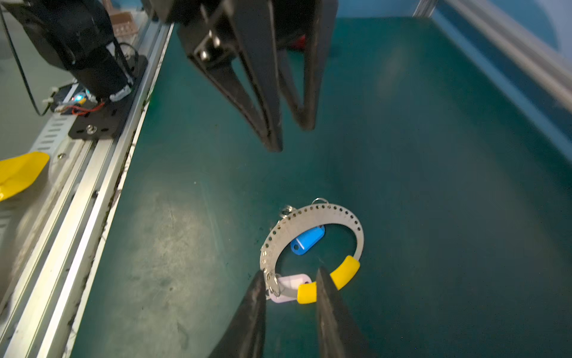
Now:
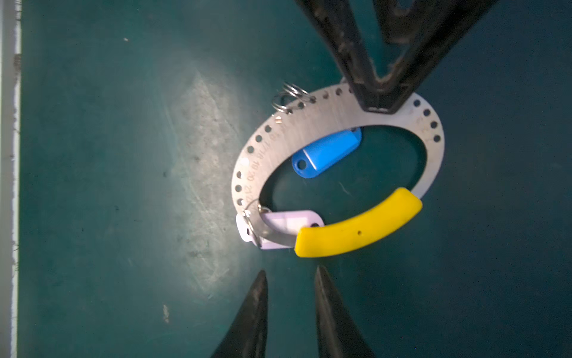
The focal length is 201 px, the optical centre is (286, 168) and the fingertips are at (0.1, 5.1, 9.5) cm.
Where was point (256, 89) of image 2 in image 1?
[268, 209]
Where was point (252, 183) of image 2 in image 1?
[271, 258]
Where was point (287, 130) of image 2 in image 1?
[288, 227]
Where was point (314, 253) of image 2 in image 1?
[309, 300]
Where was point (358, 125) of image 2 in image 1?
[322, 223]
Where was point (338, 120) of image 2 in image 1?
[313, 221]
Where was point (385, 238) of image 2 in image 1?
[345, 287]
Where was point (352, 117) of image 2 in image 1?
[319, 220]
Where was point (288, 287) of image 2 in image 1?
[295, 332]
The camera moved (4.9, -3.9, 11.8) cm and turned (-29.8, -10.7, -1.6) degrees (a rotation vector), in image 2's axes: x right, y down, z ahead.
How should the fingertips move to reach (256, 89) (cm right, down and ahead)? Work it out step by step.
In image 1: (268, 209)
Lens distortion: small
With the camera's turn undone = (268, 209) rotated by (29.8, 10.7, 1.6) degrees = (307, 101)
Shift in x = 307 − 256 = 51 px
Pixels from centre = 307 − 286 = 21 px
Depth = (focal length × move right − pixels from centre × move ahead) / shift = (201 × 4.9 − 21 × 11.8) / 51 = (984.9 − 247.8) / 51 = 737.1 / 51 = 14.5 cm
Right of the camera ≈ -2.2 cm
Down from the camera ≈ -5.3 cm
From the fingertips = (right, down, depth) − fingertips = (-2.2, -5.3, 14.5) − (0.1, 5.1, 9.5) = (-2.3, -10.4, 5.0) cm
Would closing now pinch that exact spot? no
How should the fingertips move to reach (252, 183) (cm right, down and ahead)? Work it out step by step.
In image 1: (271, 258)
Lens distortion: small
With the camera's turn undone = (271, 258) rotated by (29.8, 10.7, 1.6) degrees = (308, 148)
Shift in x = 308 − 252 = 56 px
Pixels from centre = 308 − 286 = 22 px
Depth = (focal length × move right − pixels from centre × move ahead) / shift = (201 × 4.9 − 22 × 11.8) / 56 = (984.9 − 259.6) / 56 = 725.3 / 56 = 13.0 cm
Right of the camera = (x − centre x) × depth / focal length = (252 − 286) × 13.0 / 201 = -2.2 cm
Down from the camera = (y − centre y) × depth / focal length = (183 − 168) × 13.0 / 201 = 1.0 cm
From the fingertips = (right, down, depth) − fingertips = (-2.2, 1.0, 13.0) − (0.1, 5.1, 9.5) = (-2.3, -4.1, 3.5) cm
Would closing now pinch that exact spot? no
